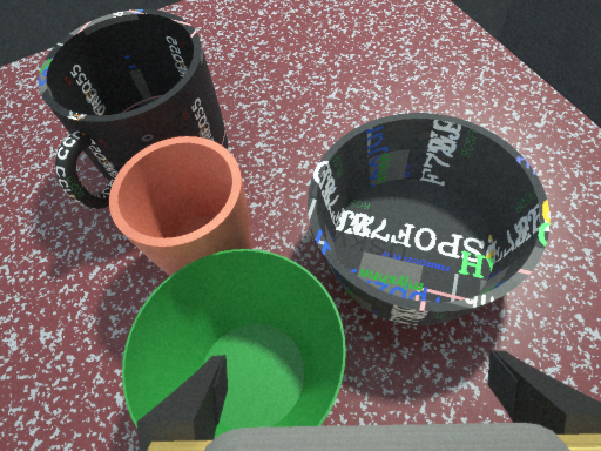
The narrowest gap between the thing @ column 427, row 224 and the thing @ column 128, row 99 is 7.7 centimeters.
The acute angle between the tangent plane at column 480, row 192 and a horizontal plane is 78 degrees.
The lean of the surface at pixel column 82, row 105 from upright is 1 degree.
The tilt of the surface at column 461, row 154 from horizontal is 79 degrees.
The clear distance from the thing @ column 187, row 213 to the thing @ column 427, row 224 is 3.2 centimeters.
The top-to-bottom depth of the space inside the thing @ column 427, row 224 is 4.5 centimeters.
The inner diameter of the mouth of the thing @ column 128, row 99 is 8.3 centimeters.
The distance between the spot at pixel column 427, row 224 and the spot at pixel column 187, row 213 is 14.7 centimeters.
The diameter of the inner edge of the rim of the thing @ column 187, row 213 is 5.7 centimeters.
